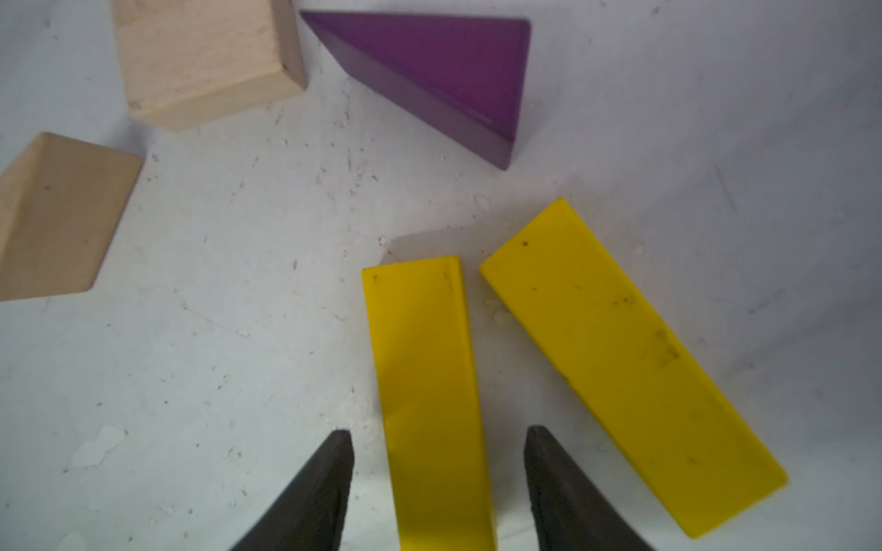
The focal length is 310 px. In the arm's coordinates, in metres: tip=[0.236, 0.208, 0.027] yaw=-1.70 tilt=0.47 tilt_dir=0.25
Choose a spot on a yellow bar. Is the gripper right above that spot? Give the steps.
Yellow bar: at (430, 382)
Going straight down, the gripper lands at: (438, 447)
Offset right in the picture ~ -0.003 m
Offset up in the picture ~ 0.019 m
Picture right, in the arm's axes = (cos(yaw), sin(yaw)) = (cos(-1.70), sin(-1.70)) = (-0.129, -0.992)
Picture up, in the arm's axes = (-sin(yaw), cos(yaw)) = (0.992, -0.129)
Move = offset right * picture right + offset up * picture up = -0.003 * (-0.129, -0.992) + 0.019 * (0.992, -0.129) = (0.019, 0.001) m
Target = tip + move = (0.236, 0.208) + (0.019, 0.001) = (0.255, 0.209) m
Distance to move = sqrt(0.019**2 + 0.001**2) = 0.019 m
Lined up (within 0.02 m)? 0.019 < 0.02, so yes
